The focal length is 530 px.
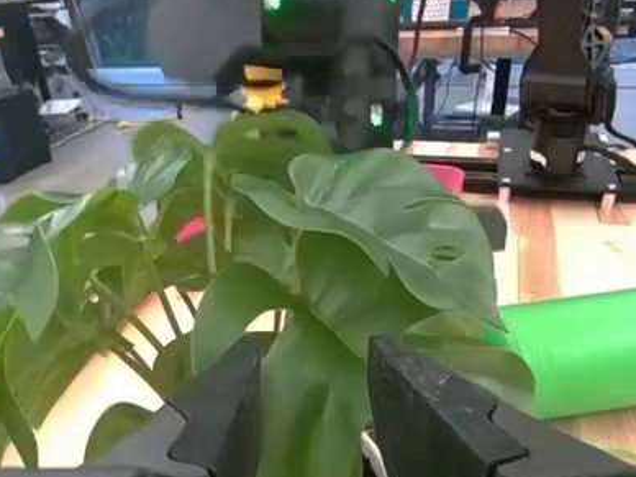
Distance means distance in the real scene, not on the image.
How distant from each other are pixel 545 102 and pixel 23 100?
3707mm

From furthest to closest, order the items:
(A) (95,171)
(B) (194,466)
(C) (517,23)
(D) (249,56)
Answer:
(A) (95,171) > (C) (517,23) > (D) (249,56) > (B) (194,466)

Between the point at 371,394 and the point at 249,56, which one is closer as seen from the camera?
the point at 371,394

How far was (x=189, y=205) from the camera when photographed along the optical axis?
145mm

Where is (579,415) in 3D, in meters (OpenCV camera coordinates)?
(0.168, 0.114, 0.350)

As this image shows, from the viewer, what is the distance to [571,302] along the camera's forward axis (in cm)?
35.8

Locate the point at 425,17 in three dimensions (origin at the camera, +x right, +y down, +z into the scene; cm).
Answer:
(38.2, -79.7, 198.8)

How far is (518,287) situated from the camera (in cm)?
48.4

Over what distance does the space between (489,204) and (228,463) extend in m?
0.61

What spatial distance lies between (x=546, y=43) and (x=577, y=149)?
13.2cm

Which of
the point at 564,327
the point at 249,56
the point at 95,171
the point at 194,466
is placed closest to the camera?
the point at 194,466

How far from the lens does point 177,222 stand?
145 millimetres

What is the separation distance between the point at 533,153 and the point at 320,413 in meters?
0.61

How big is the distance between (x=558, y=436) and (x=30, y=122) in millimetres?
4084

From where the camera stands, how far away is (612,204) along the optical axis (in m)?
0.61

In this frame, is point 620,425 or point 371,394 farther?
point 620,425

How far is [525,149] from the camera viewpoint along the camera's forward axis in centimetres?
71.4

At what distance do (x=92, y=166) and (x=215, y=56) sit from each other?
3.68 meters

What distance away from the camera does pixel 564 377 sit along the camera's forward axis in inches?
12.78

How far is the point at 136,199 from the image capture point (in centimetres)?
14.1

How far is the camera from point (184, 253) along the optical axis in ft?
0.48

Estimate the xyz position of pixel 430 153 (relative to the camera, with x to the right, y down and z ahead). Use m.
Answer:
(0.162, -0.124, 0.800)
